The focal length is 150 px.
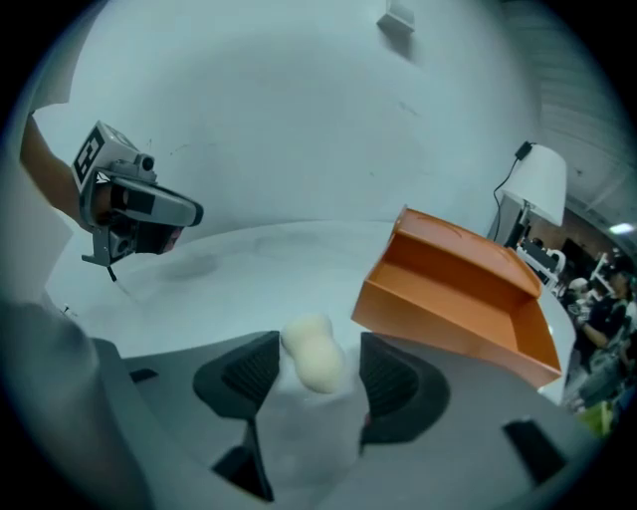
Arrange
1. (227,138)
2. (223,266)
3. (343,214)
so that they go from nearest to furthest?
(223,266), (227,138), (343,214)

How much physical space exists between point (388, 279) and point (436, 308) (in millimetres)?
73

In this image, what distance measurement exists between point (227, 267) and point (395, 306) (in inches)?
8.40

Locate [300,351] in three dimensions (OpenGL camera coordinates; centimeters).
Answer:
(-1.4, -6.5, -9.4)

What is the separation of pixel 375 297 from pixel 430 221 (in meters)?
0.217

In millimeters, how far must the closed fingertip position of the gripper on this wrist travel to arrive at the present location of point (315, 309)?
49

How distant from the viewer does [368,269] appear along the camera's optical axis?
0.220m

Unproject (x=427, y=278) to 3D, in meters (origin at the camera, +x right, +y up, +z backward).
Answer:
(0.158, -0.031, -0.193)

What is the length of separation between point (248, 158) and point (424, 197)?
0.502 m

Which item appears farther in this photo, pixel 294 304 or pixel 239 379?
pixel 294 304

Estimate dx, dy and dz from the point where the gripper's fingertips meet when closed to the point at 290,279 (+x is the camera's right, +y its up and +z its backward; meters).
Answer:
(-0.031, 0.025, -0.083)

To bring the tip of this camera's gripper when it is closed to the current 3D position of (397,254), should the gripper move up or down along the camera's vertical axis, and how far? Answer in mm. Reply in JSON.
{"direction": "up", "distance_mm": 57}

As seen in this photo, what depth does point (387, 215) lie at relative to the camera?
0.413 meters

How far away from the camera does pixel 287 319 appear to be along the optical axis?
0.142m

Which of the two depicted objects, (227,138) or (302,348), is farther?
(227,138)

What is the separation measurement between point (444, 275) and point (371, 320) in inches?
5.45

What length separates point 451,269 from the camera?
16.3 cm

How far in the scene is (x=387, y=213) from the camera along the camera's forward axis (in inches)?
16.07

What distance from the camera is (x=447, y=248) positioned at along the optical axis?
153mm

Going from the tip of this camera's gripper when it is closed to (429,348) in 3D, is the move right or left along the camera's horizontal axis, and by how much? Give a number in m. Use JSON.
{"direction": "right", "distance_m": 0.059}

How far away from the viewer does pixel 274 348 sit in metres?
0.084

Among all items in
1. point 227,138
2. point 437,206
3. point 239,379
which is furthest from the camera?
point 437,206

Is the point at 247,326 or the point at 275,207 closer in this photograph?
the point at 247,326

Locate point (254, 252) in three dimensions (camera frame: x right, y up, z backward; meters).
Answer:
(-0.107, 0.008, -0.233)

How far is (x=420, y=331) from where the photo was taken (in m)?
0.101

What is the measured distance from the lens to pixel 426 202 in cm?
42.0

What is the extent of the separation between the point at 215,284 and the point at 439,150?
2.064 ft
